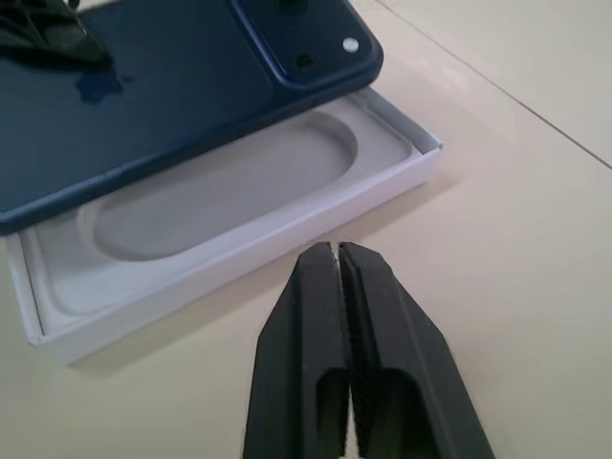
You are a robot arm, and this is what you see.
the white box at <288, 231> camera depth (inches): 6
lens-to-surface at <383, 183> distance (inches): 7
the surface at <535, 127> to the white box at <288, 231> straight line (inches): 7
deeper object, the surface at <527, 135> vs the surface at <346, 271>: surface at <527, 135>
the surface at <535, 127> depth (inches): 9
direct distance the surface at <342, 261>–the surface at <383, 183> (inches): 4
the surface at <318, 129> depth (inches): 9
additional distance the surface at <342, 261> beyond the surface at <398, 350> (inches): 1
